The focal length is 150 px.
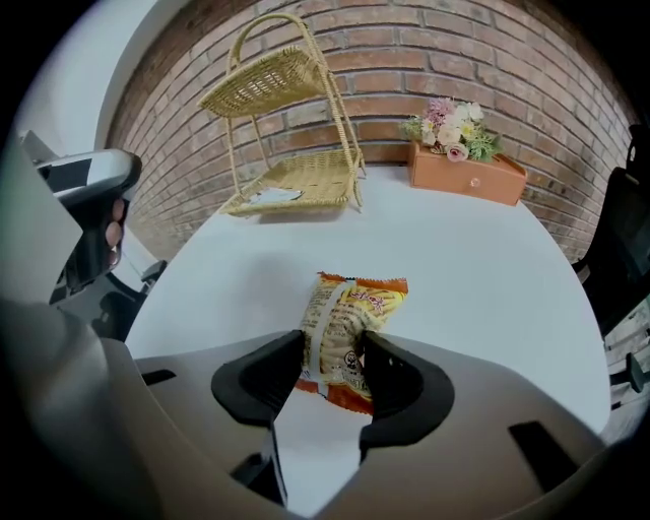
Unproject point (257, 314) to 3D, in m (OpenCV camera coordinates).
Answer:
(-0.081, 0.060, 0.151)

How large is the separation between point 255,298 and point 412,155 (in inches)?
14.63

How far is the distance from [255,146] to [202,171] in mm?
291

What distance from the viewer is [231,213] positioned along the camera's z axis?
0.218 m

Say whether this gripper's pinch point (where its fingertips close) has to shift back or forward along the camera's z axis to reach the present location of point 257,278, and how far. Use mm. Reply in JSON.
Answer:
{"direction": "forward", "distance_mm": 78}

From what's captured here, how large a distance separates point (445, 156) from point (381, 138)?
0.190 metres

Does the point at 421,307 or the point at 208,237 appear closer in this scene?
the point at 421,307

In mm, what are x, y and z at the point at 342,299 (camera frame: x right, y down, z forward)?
(7, 27, 103)

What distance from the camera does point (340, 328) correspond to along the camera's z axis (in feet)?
0.308

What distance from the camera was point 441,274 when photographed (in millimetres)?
145

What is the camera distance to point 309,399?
0.307 feet

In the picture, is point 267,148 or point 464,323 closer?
point 464,323

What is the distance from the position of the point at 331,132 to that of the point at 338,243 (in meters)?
0.334

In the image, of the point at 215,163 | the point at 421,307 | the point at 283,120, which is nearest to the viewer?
the point at 421,307

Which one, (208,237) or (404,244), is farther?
(208,237)

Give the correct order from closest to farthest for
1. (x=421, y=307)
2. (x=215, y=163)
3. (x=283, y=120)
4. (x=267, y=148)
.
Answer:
(x=421, y=307), (x=283, y=120), (x=267, y=148), (x=215, y=163)

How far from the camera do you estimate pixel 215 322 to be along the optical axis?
15.0 cm

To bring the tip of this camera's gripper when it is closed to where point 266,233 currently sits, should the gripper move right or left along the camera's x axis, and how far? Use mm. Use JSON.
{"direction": "left", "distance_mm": 105}

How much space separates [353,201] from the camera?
26.5cm

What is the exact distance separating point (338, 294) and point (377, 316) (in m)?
0.031

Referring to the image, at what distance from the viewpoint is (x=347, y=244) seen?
0.650ft

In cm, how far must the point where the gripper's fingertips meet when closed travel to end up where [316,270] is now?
8.3

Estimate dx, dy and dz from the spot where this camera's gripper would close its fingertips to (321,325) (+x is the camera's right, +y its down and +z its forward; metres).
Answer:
(0.000, -0.009, -0.009)

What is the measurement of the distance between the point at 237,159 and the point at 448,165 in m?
0.592

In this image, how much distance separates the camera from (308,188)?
0.292 m

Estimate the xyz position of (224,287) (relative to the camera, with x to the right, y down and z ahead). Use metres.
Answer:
(-0.147, 0.039, 0.183)

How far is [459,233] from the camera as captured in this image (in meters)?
0.178
